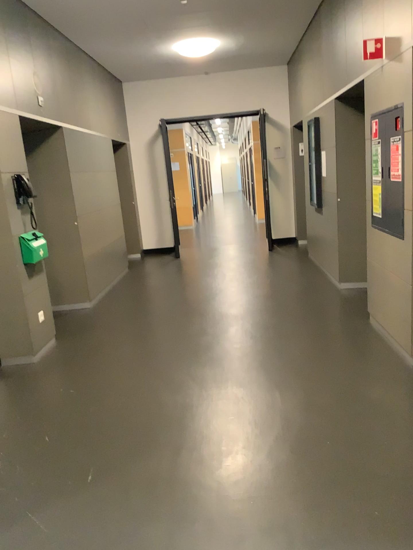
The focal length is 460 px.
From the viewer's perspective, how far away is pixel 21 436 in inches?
109

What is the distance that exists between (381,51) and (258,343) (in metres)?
2.35

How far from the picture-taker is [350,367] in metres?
3.25

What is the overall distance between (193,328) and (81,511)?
2396 millimetres

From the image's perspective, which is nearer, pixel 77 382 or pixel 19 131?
pixel 77 382

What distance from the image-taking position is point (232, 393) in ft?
10.0

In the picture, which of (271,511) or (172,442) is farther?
(172,442)

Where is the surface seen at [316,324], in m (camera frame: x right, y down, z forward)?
(1.00, 0.47, 4.19)

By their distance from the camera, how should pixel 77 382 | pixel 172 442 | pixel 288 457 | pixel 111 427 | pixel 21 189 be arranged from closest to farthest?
pixel 288 457 → pixel 172 442 → pixel 111 427 → pixel 77 382 → pixel 21 189

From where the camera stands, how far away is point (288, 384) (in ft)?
10.2

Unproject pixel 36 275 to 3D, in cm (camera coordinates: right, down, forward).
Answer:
(-151, 1, 403)

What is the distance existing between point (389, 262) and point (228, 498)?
7.27 ft

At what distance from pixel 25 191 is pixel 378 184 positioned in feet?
9.59

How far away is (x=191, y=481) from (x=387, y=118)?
2.72 m

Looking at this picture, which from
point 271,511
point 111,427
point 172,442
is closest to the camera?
point 271,511

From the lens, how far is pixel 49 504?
214 cm

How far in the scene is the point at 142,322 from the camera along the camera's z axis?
473 cm

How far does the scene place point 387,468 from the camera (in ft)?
7.18

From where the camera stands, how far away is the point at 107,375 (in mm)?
3506

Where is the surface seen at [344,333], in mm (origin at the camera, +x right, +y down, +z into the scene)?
(1173, 512, 3916)

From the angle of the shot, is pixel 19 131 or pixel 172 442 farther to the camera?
pixel 19 131

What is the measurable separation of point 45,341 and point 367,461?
2.99m

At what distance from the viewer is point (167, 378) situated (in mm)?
3371
